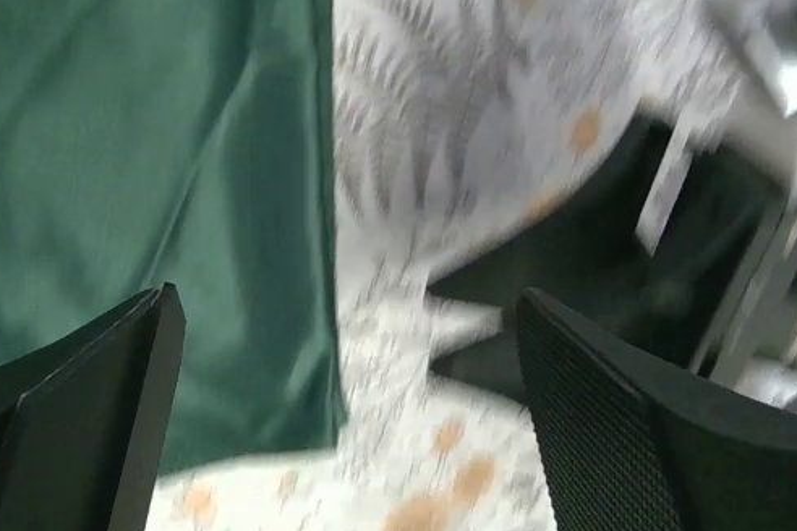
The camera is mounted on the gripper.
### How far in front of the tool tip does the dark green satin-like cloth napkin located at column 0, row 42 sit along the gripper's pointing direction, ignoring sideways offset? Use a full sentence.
Counting only the direction the gripper points, the dark green satin-like cloth napkin located at column 0, row 42 is ahead of the jaw tips by 0.101m.

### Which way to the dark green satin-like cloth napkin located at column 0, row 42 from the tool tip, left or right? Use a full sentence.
Relative to my fingers, the dark green satin-like cloth napkin located at column 0, row 42 is on my left.

